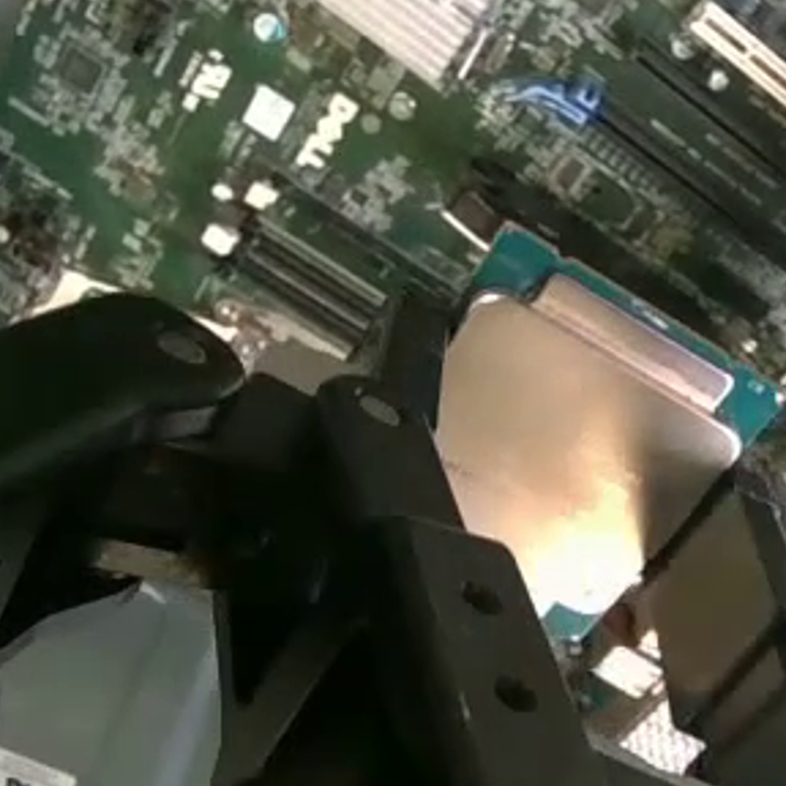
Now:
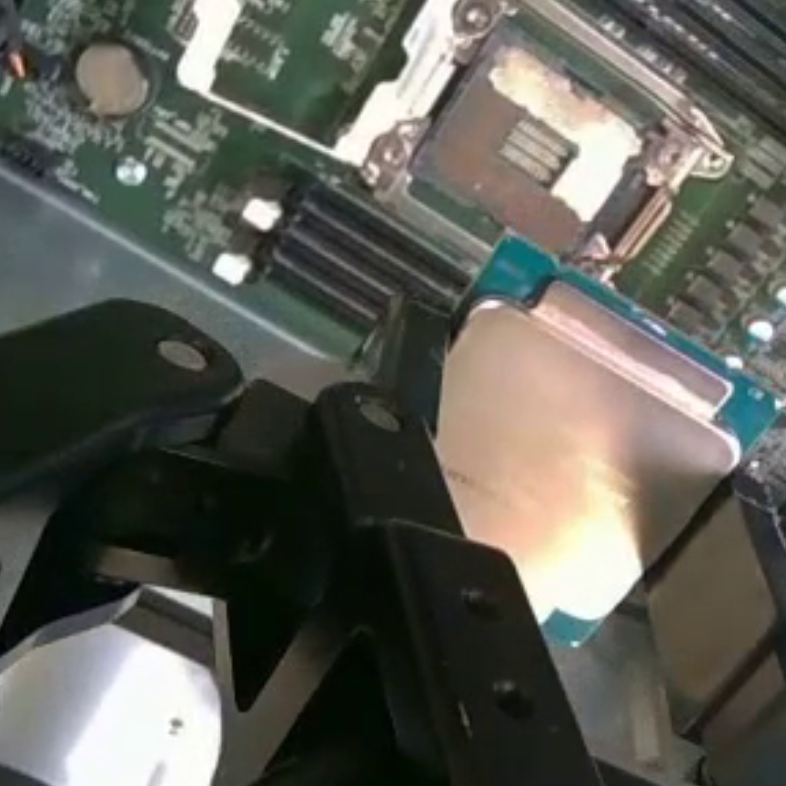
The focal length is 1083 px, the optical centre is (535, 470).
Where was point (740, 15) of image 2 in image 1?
hidden
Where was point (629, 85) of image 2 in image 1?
hidden
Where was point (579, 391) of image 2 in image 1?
moved
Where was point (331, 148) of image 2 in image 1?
hidden
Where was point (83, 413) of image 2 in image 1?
on the gripper
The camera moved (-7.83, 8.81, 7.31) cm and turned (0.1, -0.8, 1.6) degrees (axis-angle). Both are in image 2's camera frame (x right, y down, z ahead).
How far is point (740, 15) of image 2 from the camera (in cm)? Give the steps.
In image 1: hidden, so can't triangulate
Estimated depth ~ 30.2 cm
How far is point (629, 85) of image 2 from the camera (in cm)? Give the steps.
In image 1: hidden, so can't triangulate
Estimated depth ~ 31.3 cm
